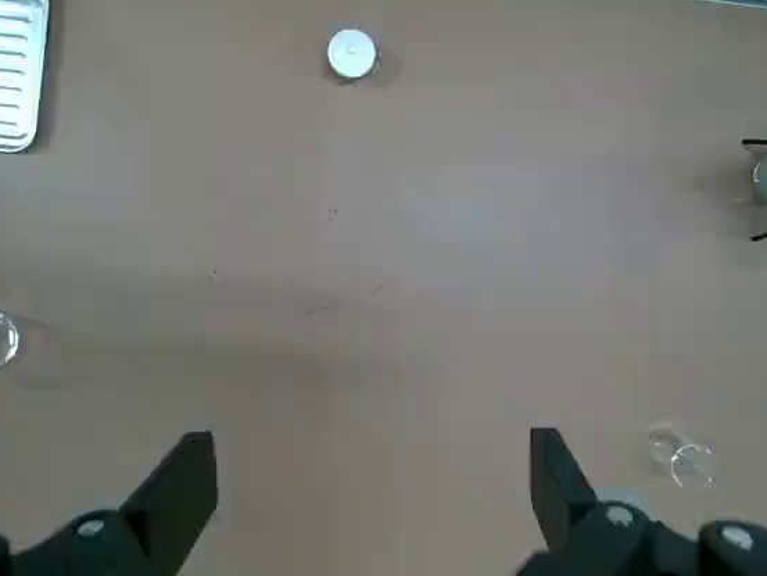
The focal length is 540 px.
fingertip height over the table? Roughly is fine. 468 mm
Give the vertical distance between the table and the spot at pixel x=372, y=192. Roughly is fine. 0 mm
